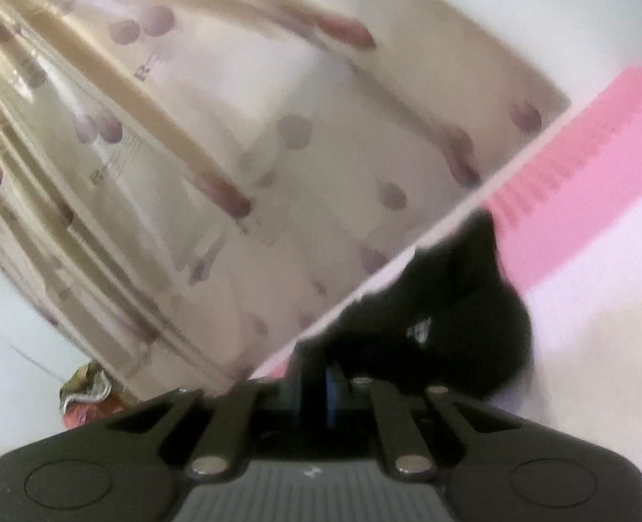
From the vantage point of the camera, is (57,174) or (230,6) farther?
(57,174)

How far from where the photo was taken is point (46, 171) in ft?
2.678

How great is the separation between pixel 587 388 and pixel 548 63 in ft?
1.901

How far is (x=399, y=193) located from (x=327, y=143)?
6.78 inches

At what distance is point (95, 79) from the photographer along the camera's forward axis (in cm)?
63.1

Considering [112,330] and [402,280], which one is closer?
[402,280]

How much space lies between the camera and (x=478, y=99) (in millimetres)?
522

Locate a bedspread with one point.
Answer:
[603, 167]

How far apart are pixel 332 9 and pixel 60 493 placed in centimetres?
68.6

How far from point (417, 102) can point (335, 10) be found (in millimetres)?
227

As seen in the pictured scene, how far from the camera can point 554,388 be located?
18.8 cm

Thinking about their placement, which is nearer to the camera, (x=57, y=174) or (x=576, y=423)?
(x=576, y=423)

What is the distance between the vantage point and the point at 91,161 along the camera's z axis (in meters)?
0.831

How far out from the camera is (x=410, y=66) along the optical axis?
52.1 centimetres

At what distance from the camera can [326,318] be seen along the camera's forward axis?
81.2cm

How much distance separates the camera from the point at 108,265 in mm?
907

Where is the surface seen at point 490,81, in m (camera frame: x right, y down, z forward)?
(0.302, -0.322, 0.503)

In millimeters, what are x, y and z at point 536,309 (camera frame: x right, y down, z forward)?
(193, 41, 264)
